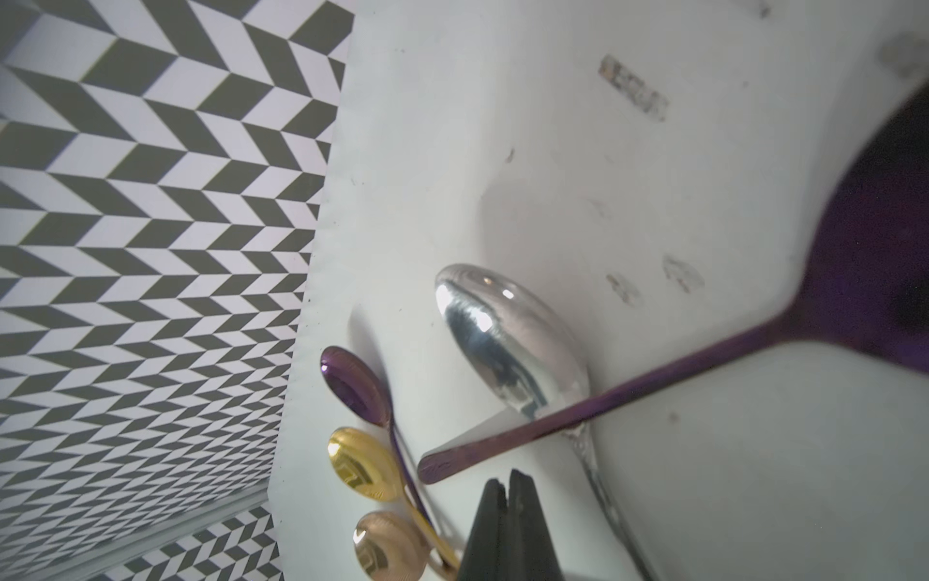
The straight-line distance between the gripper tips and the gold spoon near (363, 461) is 9.9 centimeters.
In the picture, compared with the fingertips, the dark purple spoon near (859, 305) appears higher.
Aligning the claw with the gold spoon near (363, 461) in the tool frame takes 6.5 centimeters to the left and 5.4 centimeters down.
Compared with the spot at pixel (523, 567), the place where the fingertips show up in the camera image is higher.
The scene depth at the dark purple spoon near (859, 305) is 5.1 centimeters.
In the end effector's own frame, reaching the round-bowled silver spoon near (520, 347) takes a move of 0.5 centimeters to the right, 4.2 centimeters up and 0.6 centimeters forward.
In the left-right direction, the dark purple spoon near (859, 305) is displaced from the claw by 5.5 centimeters to the right.
